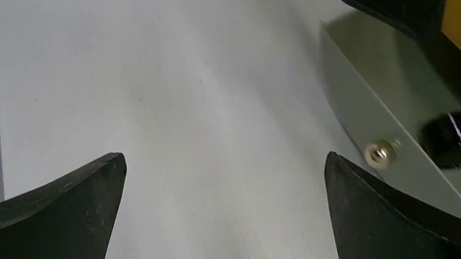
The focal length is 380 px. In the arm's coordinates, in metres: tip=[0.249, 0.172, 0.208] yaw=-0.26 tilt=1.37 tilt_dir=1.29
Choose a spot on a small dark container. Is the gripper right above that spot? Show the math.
Small dark container: at (452, 139)
Going straight down, the gripper lands at: (216, 247)
Offset right in the image: about 0.188 m
Offset up in the image: about 0.076 m
Image right, in the arm's axes = (cos(yaw), sin(yaw)) = (cos(-0.26), sin(-0.26)) = (0.966, -0.257)
Image up, in the arm's axes = (-sin(yaw), cos(yaw)) = (0.257, 0.966)
Move = offset right * image right + offset up * image up = 0.188 * (0.966, -0.257) + 0.076 * (0.257, 0.966) = (0.201, 0.025) m
New position = tip + move = (0.249, 0.172) + (0.201, 0.025) = (0.450, 0.197) m
Distance to move = sqrt(0.201^2 + 0.025^2) = 0.203 m
Lined up (within 0.02 m)? 0.203 >= 0.02, so no
